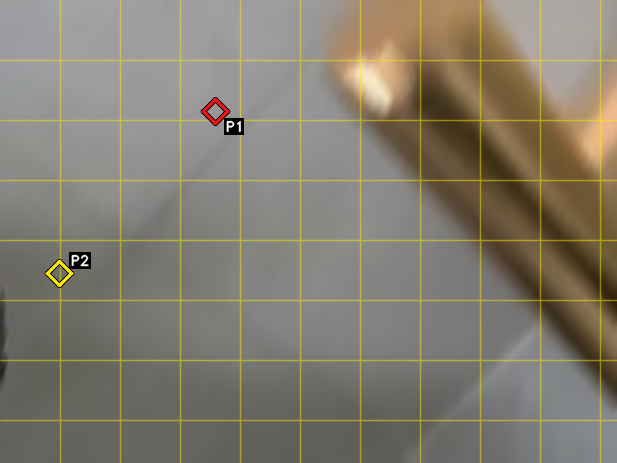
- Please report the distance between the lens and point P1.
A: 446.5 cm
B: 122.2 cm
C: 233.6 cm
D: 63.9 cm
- D
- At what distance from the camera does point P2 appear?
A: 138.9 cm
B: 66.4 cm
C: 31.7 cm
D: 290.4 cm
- B
